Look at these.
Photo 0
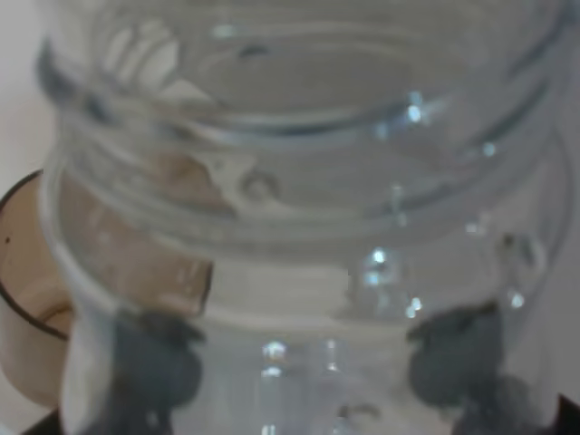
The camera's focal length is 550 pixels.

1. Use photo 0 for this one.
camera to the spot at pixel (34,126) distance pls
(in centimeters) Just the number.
28.4
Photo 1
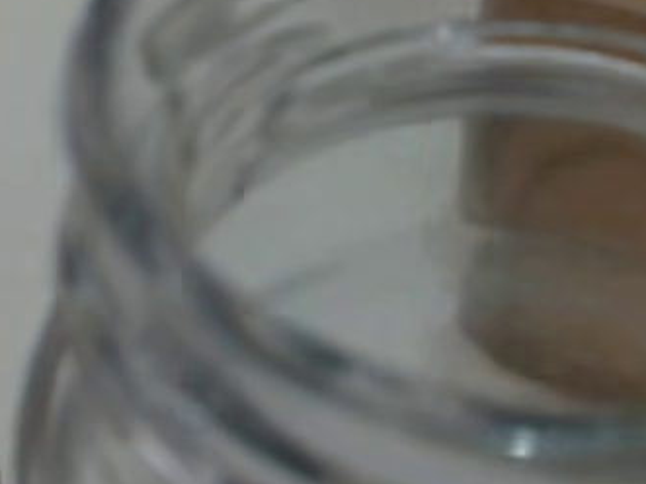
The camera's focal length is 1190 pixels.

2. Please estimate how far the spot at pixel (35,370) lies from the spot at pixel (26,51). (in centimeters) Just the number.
9.3
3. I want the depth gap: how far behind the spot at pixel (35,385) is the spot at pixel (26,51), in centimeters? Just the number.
6.2
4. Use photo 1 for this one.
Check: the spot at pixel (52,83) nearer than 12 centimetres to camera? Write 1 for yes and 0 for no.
0
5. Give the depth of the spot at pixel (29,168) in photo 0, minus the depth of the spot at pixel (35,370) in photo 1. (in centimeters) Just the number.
4.7
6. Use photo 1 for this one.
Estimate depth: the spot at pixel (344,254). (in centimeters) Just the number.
25.2
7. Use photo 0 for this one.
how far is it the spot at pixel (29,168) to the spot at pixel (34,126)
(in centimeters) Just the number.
2.5
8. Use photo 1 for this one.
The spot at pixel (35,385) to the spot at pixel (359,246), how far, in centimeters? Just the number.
7.2
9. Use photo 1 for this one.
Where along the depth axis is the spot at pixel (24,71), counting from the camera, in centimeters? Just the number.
28.1
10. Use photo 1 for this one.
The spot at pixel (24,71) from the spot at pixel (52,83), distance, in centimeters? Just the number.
0.8
